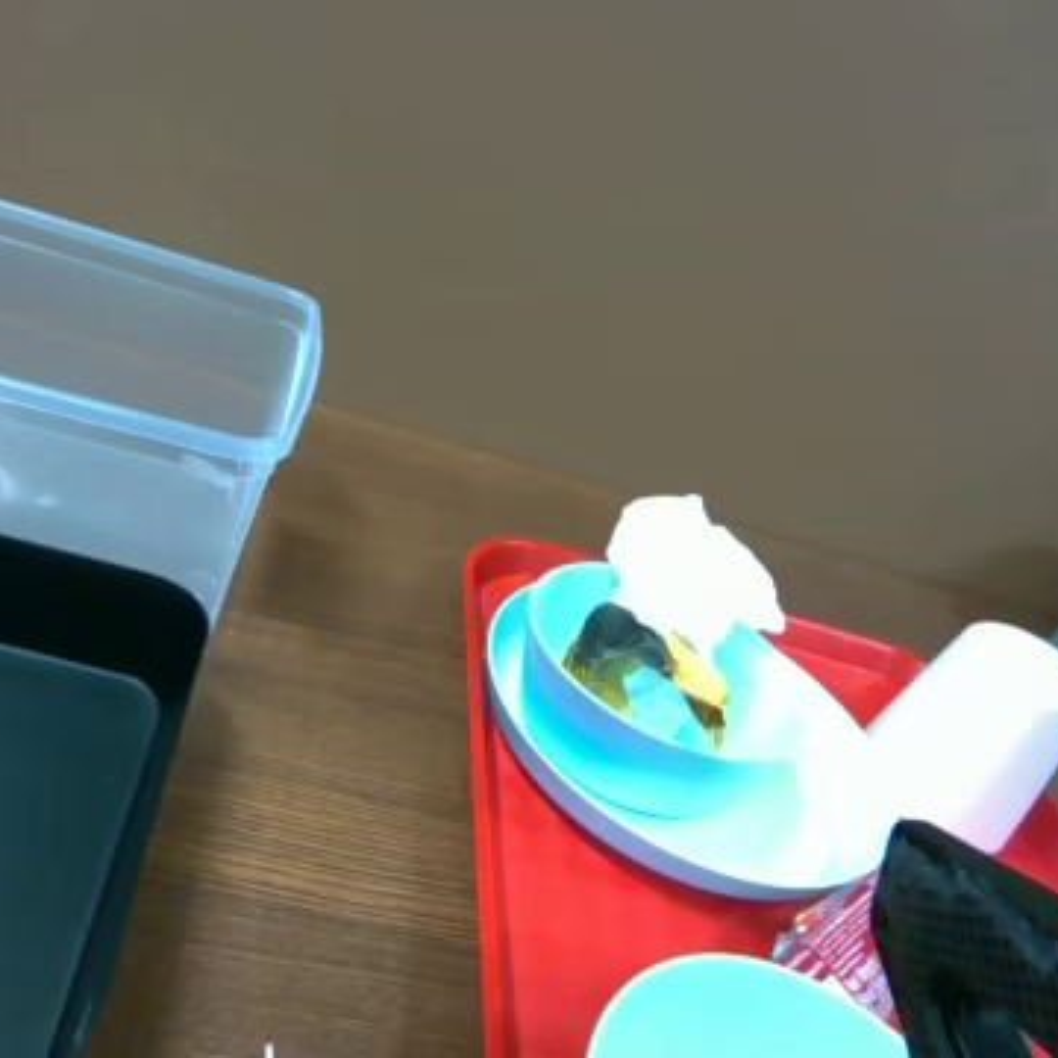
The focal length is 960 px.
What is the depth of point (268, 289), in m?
0.47
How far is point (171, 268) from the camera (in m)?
0.46
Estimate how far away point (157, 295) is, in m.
0.46
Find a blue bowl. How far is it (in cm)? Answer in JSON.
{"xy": [671, 780], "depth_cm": 34.4}
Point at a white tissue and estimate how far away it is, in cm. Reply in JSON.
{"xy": [692, 574], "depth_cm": 38.8}
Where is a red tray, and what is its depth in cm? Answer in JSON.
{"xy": [586, 915], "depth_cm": 32.1}
